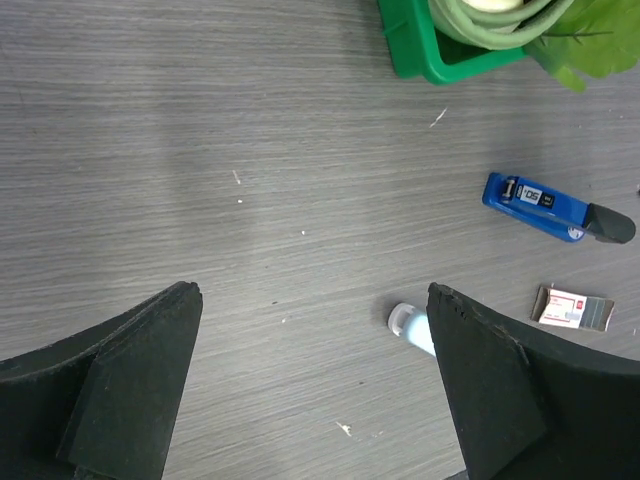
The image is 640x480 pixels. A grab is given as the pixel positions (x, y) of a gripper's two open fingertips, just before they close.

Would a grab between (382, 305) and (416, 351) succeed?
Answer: Yes

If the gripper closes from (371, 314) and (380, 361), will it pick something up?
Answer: No

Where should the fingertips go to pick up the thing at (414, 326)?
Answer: [[399, 345], [409, 298]]

